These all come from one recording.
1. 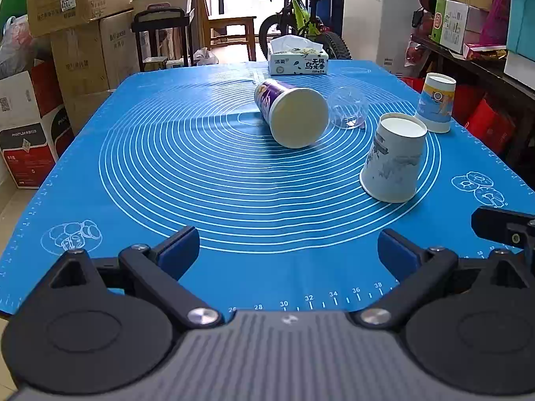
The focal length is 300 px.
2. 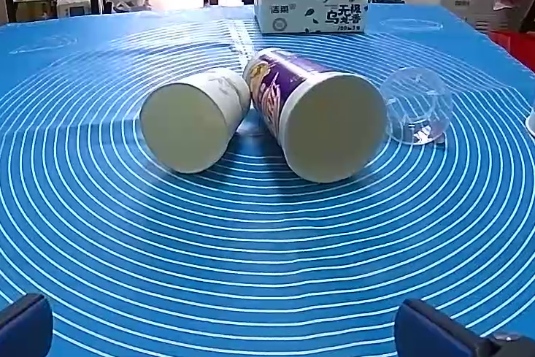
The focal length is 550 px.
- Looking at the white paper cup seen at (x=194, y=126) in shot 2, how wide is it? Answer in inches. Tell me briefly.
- Close to 3 inches.
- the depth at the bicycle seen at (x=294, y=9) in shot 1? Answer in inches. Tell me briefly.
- Somewhere near 58 inches.
